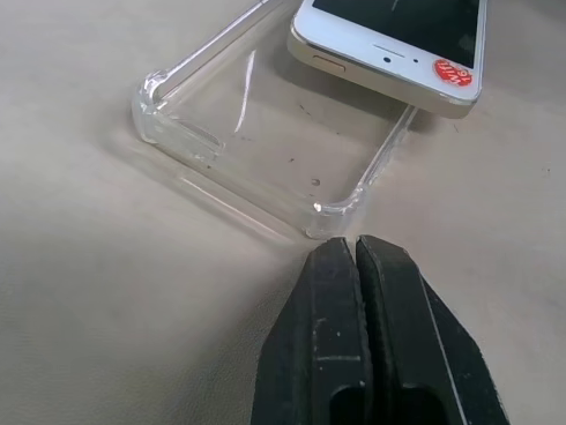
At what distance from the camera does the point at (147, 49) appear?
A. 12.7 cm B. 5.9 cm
A
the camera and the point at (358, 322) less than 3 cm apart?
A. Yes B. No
B
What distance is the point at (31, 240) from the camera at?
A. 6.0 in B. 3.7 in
B
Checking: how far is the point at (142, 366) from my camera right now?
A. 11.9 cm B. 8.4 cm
B
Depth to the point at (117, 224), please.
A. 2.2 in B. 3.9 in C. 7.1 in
B
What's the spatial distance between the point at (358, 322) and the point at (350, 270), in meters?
0.014 m
